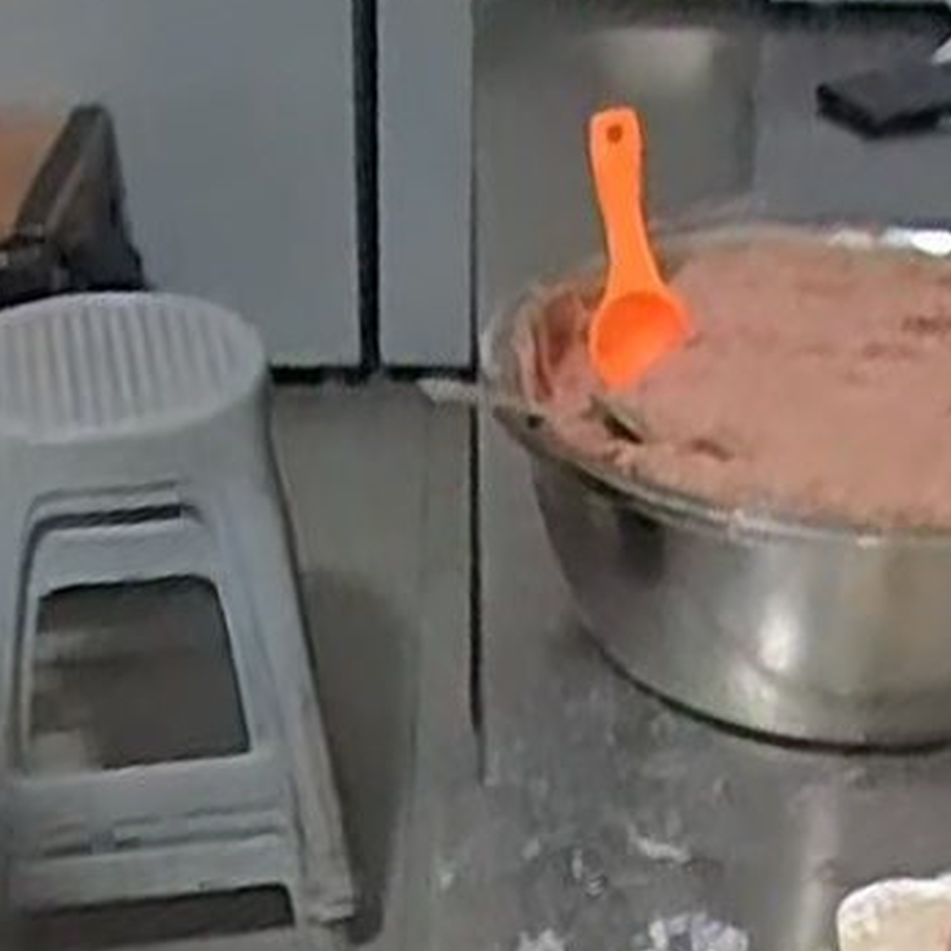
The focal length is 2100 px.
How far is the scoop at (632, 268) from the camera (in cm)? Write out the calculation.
Edge pixels: (628, 105), (628, 385)
Real size ≈ 11.3 cm
Size in pixels = 385 − 105 = 280 px
Depth = focal length × real size / size in pixels = 2100 × 11.3 / 280 = 84.8 cm
